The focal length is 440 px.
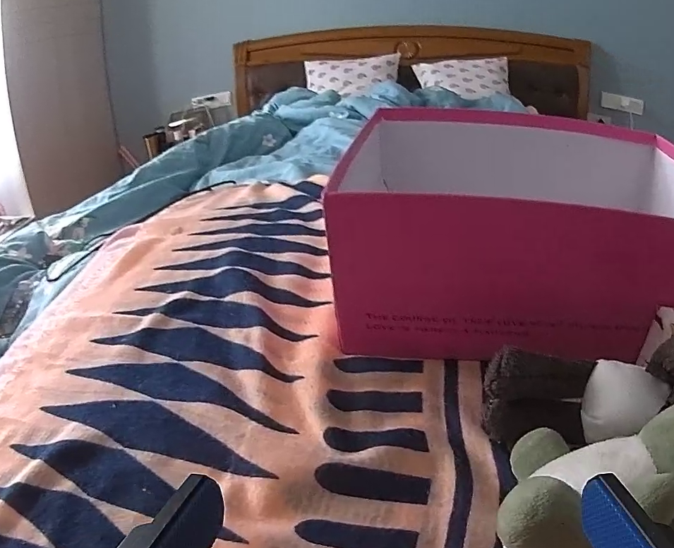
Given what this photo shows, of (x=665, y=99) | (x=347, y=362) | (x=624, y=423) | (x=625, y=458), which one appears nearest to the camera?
(x=625, y=458)

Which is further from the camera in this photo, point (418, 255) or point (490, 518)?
point (418, 255)

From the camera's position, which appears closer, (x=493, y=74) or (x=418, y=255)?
(x=418, y=255)

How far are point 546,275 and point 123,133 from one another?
9.830 ft

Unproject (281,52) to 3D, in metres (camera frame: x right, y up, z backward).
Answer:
(-0.323, 1.179, -2.088)

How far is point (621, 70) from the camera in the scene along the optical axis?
173.9 cm

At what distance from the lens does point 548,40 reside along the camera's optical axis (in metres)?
1.76

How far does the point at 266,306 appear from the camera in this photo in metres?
0.33

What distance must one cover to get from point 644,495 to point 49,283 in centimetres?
78.9

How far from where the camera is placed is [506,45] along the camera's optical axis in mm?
1822

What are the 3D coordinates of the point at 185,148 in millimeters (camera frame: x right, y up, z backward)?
(-445, 375, -1184)

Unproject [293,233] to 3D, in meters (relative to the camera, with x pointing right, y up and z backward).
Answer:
(-0.045, 0.042, -0.443)

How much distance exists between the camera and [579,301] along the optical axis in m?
0.21

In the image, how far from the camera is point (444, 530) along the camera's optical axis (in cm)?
16.1

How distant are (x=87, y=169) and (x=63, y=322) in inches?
98.20

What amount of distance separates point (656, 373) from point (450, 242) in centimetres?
12.1

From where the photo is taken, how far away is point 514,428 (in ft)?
0.61

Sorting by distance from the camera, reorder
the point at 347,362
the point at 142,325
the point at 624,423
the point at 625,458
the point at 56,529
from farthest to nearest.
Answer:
1. the point at 142,325
2. the point at 347,362
3. the point at 56,529
4. the point at 624,423
5. the point at 625,458

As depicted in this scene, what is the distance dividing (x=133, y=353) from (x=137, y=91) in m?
2.72

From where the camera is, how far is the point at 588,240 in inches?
7.69

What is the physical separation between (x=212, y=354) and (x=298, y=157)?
919 mm

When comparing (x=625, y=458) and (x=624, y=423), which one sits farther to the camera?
(x=624, y=423)

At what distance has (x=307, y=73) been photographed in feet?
6.63
